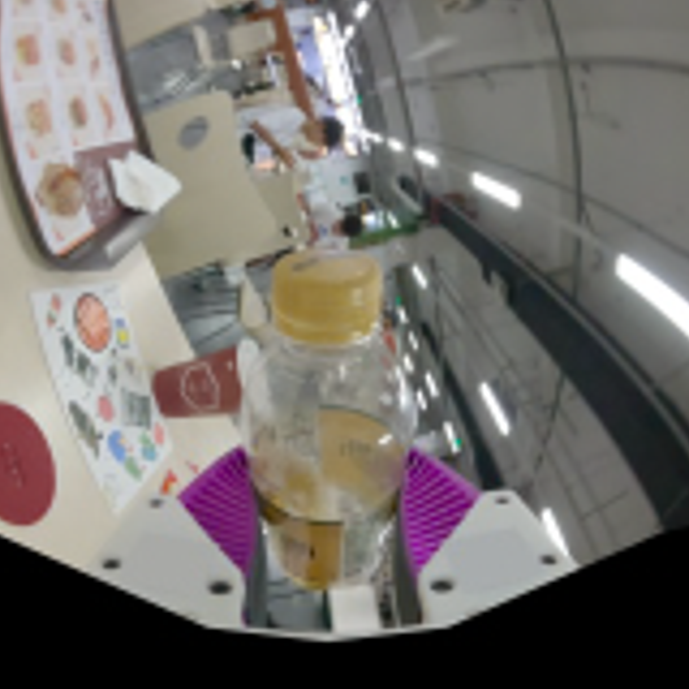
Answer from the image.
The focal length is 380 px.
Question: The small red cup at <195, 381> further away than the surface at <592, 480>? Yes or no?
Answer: No.

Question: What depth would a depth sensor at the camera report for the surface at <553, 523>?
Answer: 4.44 meters.

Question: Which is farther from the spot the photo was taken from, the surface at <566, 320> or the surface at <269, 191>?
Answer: The surface at <566, 320>.

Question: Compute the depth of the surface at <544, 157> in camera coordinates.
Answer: 3.16 meters.

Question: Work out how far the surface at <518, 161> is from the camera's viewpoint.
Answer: 3.67 meters.

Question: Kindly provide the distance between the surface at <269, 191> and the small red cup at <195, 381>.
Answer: 1.36 meters.

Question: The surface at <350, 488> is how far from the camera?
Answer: 0.10 meters.

